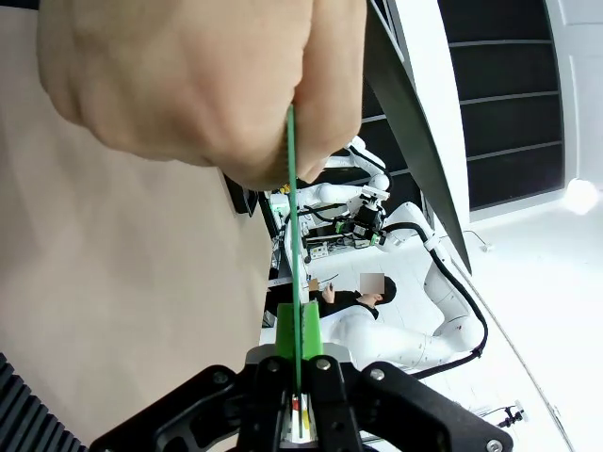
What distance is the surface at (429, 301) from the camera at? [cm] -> 377.3 centimetres.
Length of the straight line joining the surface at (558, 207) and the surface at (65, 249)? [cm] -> 618.7 centimetres.
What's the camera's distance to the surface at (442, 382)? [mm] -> 2661 millimetres.
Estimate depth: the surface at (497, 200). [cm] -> 492.7 centimetres.
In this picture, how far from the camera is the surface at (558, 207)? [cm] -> 451.3 centimetres.
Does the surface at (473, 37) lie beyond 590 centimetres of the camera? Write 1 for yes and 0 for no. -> 0
